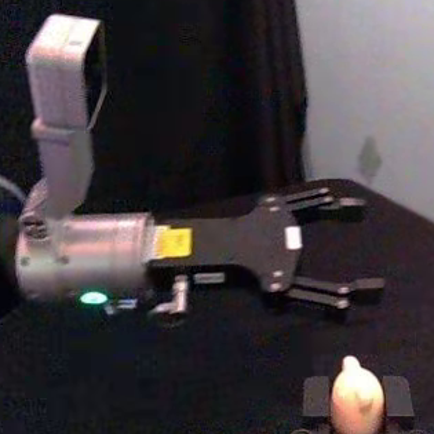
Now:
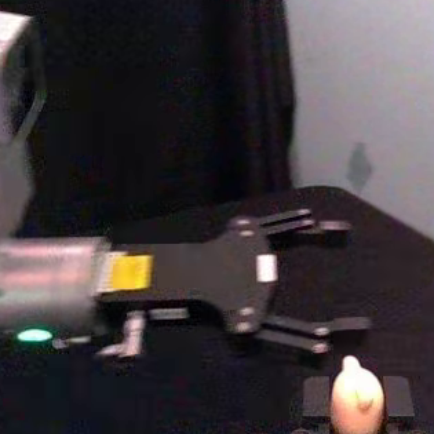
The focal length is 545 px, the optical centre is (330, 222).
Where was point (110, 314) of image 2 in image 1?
[157, 279]
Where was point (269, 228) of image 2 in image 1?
[294, 204]
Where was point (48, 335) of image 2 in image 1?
[105, 298]
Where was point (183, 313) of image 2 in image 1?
[221, 277]
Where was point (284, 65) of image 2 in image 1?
[296, 65]
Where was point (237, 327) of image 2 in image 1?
[270, 287]
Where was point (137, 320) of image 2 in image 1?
[183, 283]
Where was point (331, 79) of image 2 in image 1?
[341, 77]
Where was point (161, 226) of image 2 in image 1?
[184, 217]
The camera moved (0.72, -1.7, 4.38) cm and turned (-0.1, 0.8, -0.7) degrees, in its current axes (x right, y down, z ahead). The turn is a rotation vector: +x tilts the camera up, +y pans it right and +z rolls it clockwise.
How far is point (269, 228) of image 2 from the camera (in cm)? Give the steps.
Same point in image 1: (294, 204)
Lens distortion: small
With the camera's turn undone = (294, 204) rotated by (0.1, -0.8, 0.7) degrees = (287, 203)
Disparity in y = 203 - 228 = -25 px
Pixels from centre = 203 - 222 = -19 px
Depth = (focal length * move down - pixels from centre * move ahead) / disparity = (545 * (-1.7) - (-19) * 4.38) / (-25) = (-926.5 - (-83.22)) / (-25) = -843.28 / (-25) = 33.7 cm
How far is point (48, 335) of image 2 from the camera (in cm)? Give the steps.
Same point in image 1: (105, 298)
Lens distortion: small
With the camera's turn undone = (105, 298) rotated by (0.1, -0.8, 0.7) degrees = (95, 295)
Disparity in x = 95 - 48 = 47 px
Pixels from centre = 95 - 330 = -235 px
Depth = (focal length * move right - pixels from centre * move ahead) / disparity = (545 * 0.72 - (-235) * 4.38) / 47 = (392.4 - (-1029.3)) / 47 = 1421.7 / 47 = 30.2 cm
